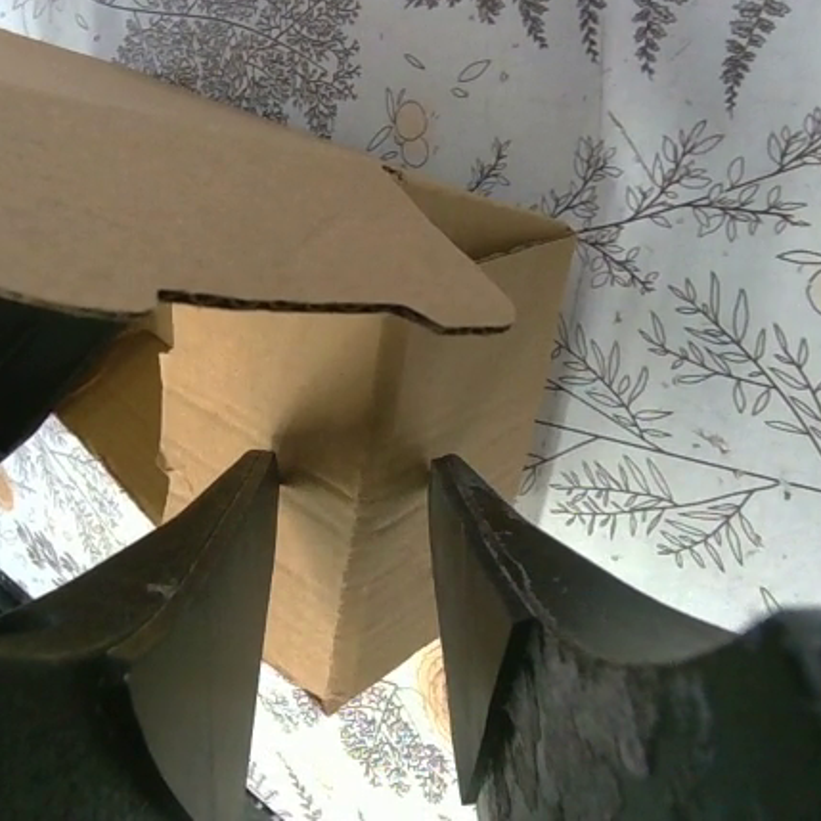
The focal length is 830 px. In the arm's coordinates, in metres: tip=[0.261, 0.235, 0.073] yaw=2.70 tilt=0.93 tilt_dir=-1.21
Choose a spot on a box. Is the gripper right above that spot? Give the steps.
Box: at (374, 385)
Spot straight below the gripper: (351, 473)
Gap right in the picture ≈ 0.012 m
Gap up in the picture ≈ 0.020 m
Picture right, in the arm's axes = (cos(yaw), sin(yaw)) = (cos(2.70), sin(2.70)) = (-0.904, 0.427)
Picture up, in the arm's axes = (-sin(yaw), cos(yaw)) = (-0.427, -0.904)
Move = gap right * picture right + gap up * picture up = 0.012 * (-0.904, 0.427) + 0.020 * (-0.427, -0.904) = (-0.019, -0.013) m
Goal = tip + move = (0.261, 0.235) + (-0.019, -0.013) = (0.242, 0.222) m
Distance to move = sqrt((-0.019)^2 + (-0.013)^2) = 0.023 m
Lined up (within 0.02 m)? 0.023 >= 0.02, so no
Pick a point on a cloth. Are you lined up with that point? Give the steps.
Cloth: at (812, 94)
Spot straight below the gripper: (351, 473)
Gap right in the picture ≈ 0.048 m
Gap up in the picture ≈ 0.065 m
Picture right, in the arm's axes = (cos(yaw), sin(yaw)) = (cos(2.70), sin(2.70)) = (-0.904, 0.427)
Picture up, in the arm's axes = (-sin(yaw), cos(yaw)) = (-0.427, -0.904)
Move = gap right * picture right + gap up * picture up = 0.048 * (-0.904, 0.427) + 0.065 * (-0.427, -0.904) = (-0.071, -0.038) m
Goal = tip + move = (0.261, 0.235) + (-0.071, -0.038) = (0.190, 0.197) m
Distance to move = sqrt((-0.071)^2 + (-0.038)^2) = 0.081 m
Lined up (within 0.02 m)? 0.081 >= 0.02, so no
